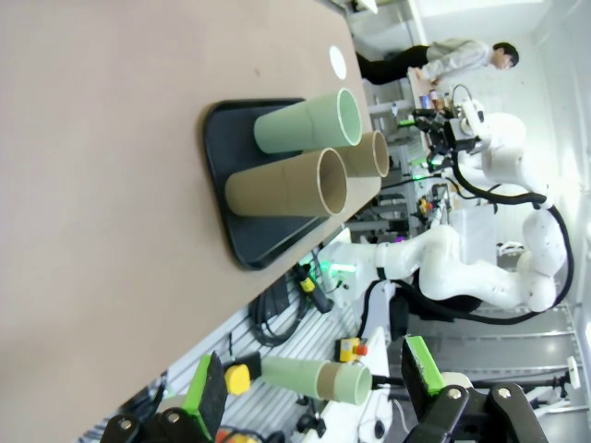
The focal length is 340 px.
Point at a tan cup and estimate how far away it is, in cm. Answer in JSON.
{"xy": [305, 185], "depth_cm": 39.2}
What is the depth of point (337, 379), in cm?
63.3
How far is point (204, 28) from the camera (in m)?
0.442
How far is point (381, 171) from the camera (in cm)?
59.8
